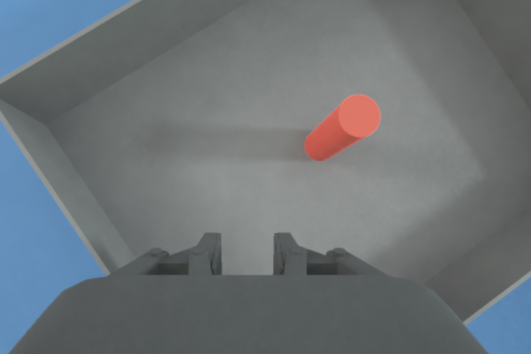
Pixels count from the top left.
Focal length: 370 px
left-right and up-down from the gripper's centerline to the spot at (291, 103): 3.0 centimeters to the right, 5.2 centimeters up
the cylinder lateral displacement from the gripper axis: 4.8 centimeters to the right
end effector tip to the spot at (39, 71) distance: 14.4 centimeters
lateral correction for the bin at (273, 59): right
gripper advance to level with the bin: 13.6 centimeters
